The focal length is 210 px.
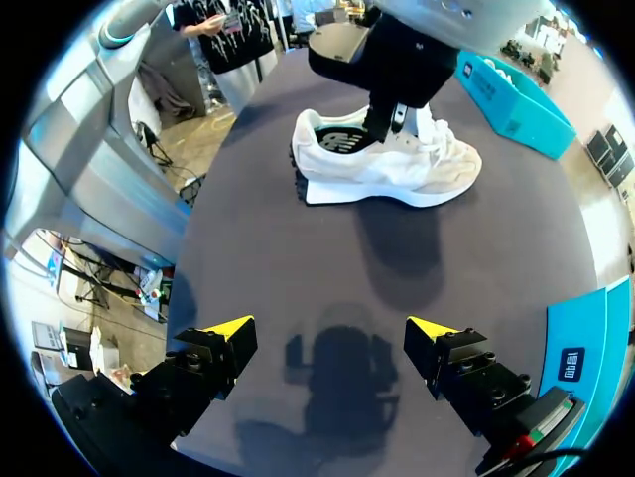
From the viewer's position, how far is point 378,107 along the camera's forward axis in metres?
0.153

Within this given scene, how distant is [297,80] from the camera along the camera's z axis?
457 mm

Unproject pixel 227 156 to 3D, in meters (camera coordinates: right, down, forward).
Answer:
(-0.210, -0.178, 0.359)

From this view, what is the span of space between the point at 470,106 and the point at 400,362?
618mm

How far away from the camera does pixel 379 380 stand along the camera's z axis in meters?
0.208

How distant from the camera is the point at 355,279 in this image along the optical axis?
0.837 feet

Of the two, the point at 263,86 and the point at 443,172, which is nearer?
the point at 443,172

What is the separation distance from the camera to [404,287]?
0.807ft

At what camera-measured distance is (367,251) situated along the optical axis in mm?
266

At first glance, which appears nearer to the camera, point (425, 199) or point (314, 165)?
point (314, 165)

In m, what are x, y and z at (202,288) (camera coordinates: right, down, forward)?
(-0.193, 0.066, 0.266)

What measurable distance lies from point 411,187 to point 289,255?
0.185 metres

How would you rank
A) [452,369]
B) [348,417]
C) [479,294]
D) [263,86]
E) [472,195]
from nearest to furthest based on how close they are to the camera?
[452,369] < [348,417] < [479,294] < [472,195] < [263,86]

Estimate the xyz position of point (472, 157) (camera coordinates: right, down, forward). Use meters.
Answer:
(0.210, -0.129, 0.238)

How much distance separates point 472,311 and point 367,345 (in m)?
0.150

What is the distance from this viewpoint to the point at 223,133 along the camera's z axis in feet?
5.149

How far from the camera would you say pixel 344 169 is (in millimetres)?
240

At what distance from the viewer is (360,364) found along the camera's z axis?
21.8 centimetres

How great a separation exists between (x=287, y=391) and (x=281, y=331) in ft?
0.265

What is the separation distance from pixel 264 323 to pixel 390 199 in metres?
0.244

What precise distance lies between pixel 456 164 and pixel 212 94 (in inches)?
107.53

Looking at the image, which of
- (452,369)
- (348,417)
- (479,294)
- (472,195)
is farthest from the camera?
(472,195)
